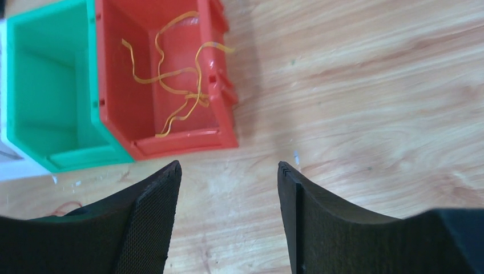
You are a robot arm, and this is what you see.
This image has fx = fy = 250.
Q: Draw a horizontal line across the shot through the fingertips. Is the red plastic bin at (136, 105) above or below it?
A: above
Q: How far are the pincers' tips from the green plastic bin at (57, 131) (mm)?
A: 272
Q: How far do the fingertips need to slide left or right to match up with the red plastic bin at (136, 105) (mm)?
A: 109 left
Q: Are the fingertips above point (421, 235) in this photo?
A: yes
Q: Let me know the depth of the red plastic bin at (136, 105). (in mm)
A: 271
